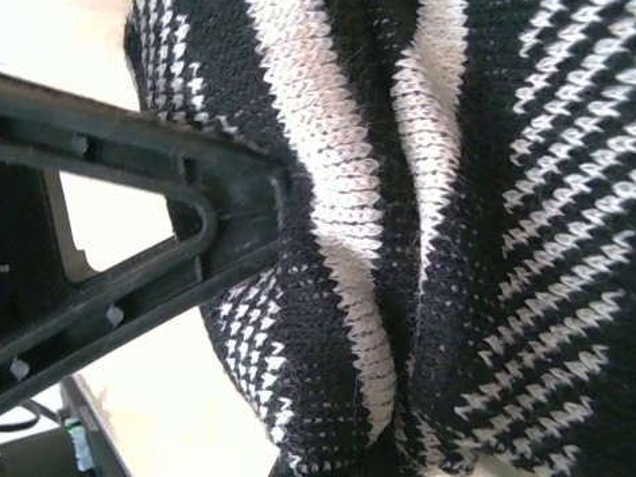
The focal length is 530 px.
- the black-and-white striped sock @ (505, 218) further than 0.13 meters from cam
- no
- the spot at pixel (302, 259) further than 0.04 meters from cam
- yes
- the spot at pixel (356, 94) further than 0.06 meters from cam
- yes
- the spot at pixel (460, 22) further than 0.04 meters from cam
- yes
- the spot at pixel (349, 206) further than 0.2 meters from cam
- no
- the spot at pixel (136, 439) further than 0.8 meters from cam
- no
